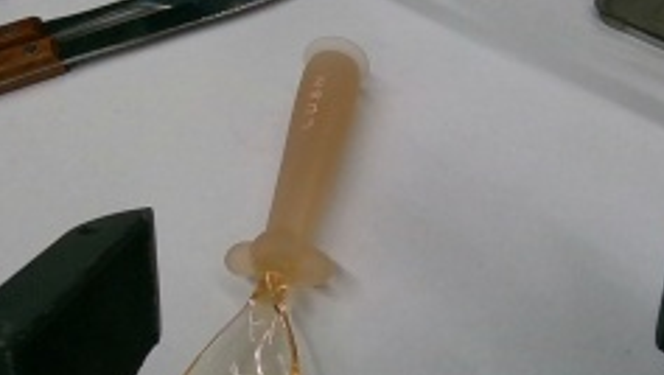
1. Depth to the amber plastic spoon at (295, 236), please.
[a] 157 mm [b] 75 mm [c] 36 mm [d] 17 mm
a
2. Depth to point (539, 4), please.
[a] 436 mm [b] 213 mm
b
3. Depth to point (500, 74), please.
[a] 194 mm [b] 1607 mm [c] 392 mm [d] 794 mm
a
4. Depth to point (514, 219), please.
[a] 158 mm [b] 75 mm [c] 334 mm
a
